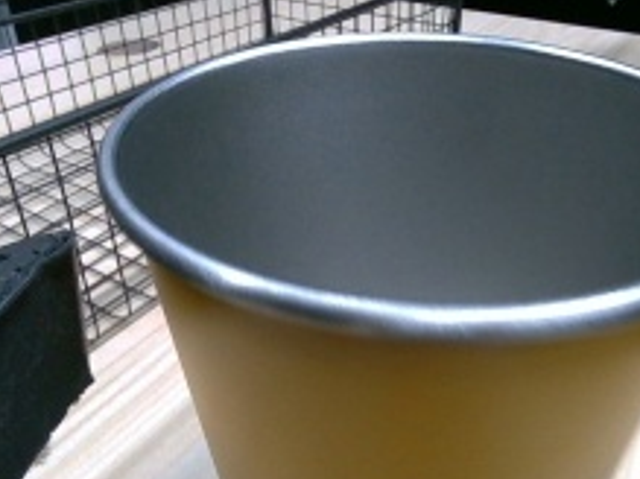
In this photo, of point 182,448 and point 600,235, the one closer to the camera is point 600,235.
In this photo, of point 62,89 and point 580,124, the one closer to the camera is point 580,124.
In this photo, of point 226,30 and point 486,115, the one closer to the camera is point 486,115.
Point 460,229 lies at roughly 5.0 in from the camera.
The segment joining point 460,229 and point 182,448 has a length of 4.1 in.
